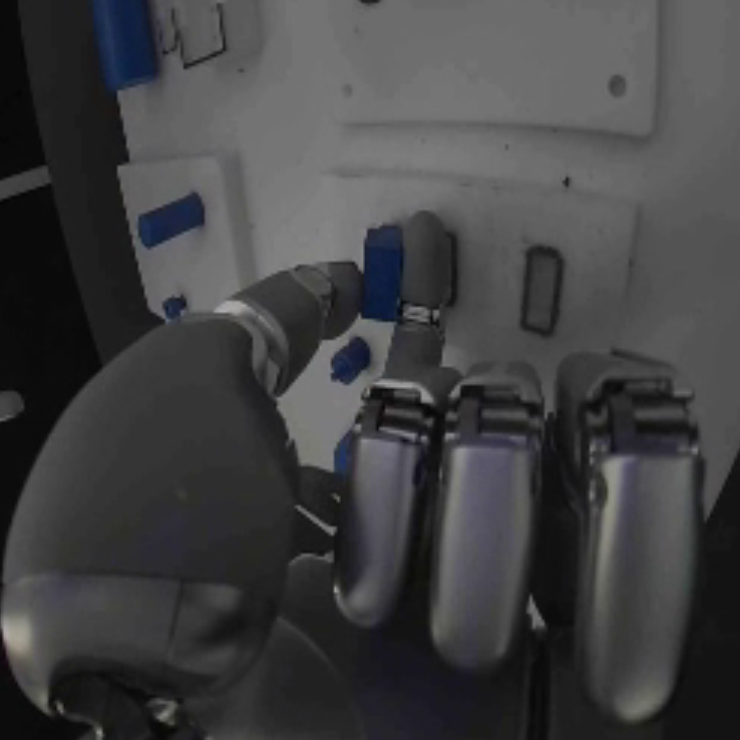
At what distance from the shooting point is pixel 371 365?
0.655ft

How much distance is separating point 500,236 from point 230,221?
14.4 centimetres

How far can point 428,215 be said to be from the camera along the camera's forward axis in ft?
0.436

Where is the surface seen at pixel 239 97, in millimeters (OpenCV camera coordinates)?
(-63, -109, 179)

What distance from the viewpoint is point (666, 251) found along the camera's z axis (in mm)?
102

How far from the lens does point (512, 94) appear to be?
104 millimetres

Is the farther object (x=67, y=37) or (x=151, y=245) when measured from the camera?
(x=67, y=37)

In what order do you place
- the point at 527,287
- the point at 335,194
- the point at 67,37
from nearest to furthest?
the point at 527,287 < the point at 335,194 < the point at 67,37

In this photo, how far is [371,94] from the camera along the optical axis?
0.131m

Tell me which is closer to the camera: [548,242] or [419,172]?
[548,242]

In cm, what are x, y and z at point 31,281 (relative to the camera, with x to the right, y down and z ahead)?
(-122.0, -24.0, 115.1)

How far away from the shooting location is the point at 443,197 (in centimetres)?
13.2

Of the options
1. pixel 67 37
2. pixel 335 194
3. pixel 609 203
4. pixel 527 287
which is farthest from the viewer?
pixel 67 37

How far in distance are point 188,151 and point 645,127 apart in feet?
0.775

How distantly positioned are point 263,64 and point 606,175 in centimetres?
14.7

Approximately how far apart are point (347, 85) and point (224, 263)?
11.9cm

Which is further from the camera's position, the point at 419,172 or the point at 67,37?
the point at 67,37

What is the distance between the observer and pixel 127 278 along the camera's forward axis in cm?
38.2

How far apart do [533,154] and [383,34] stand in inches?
2.29

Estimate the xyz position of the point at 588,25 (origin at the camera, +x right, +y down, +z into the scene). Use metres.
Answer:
(0.059, -0.069, 0.084)

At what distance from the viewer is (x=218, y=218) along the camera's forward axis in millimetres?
208

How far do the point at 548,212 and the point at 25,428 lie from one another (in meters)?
1.592

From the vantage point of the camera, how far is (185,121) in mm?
213
